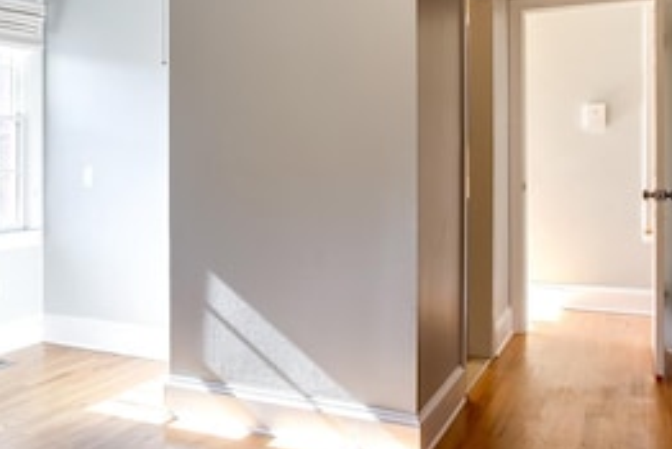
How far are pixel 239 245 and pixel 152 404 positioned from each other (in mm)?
956

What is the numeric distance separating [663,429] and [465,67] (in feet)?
5.70

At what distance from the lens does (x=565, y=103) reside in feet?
21.7

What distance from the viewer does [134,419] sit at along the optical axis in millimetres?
3600

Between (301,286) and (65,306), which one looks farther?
(65,306)

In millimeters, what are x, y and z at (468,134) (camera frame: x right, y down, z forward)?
(631, -462, 4269)

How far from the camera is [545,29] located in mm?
6588

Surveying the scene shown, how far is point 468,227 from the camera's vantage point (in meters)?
4.55

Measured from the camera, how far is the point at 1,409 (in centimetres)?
364

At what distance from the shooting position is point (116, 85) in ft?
15.4

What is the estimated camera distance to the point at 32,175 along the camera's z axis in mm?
4838

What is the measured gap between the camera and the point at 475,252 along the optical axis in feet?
16.0

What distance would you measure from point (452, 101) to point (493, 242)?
1342 mm

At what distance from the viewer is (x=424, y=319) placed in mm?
3320

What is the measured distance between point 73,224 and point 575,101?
392cm

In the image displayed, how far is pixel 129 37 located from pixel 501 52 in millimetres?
2214

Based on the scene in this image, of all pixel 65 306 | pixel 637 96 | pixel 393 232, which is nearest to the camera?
pixel 393 232

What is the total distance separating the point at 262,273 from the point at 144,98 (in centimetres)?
173

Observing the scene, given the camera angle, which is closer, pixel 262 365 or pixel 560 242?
pixel 262 365

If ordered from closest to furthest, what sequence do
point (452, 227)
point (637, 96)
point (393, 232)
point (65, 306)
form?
point (393, 232)
point (452, 227)
point (65, 306)
point (637, 96)

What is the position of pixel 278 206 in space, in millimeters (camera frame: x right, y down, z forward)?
(-249, -78, 3375)

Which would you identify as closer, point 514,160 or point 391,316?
point 391,316

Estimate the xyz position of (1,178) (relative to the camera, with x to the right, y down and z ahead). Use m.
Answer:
(-2.03, -0.27, 4.67)
